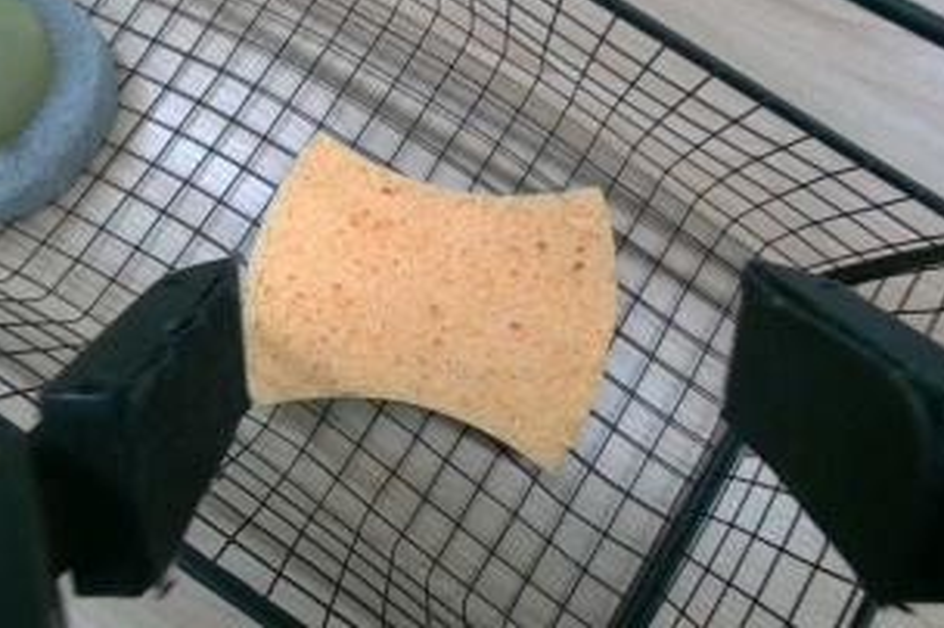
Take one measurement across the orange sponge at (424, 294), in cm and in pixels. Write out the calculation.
Real size ≈ 10.0 cm
Opposite edges: (250, 255), (611, 337)
Size in pixels = sqrt((611 - 250)^2 + (337 - 255)^2) = 370 px
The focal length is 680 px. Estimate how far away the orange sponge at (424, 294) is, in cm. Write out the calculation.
Depth = focal length * real size / size in pixels = 680 * 10.0 / 370 = 18.4 cm
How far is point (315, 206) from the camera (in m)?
0.187
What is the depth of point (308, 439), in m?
0.203
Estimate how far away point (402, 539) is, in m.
0.199
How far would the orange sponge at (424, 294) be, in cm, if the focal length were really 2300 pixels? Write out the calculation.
Depth = focal length * real size / size in pixels = 2300 * 10.0 / 370 = 62.2 cm
